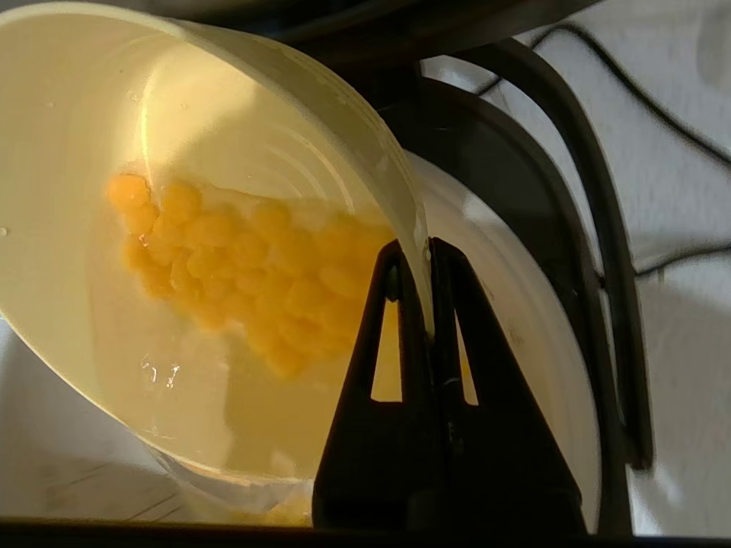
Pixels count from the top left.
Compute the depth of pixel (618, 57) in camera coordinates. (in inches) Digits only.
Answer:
12.6
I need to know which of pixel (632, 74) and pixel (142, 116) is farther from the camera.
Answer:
pixel (632, 74)
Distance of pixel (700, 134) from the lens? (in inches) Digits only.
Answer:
12.3
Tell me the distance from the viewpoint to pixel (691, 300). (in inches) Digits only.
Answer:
12.1
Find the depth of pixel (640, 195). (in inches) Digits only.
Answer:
12.4
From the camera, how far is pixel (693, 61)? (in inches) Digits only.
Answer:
12.3
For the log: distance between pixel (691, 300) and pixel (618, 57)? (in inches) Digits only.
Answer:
6.5
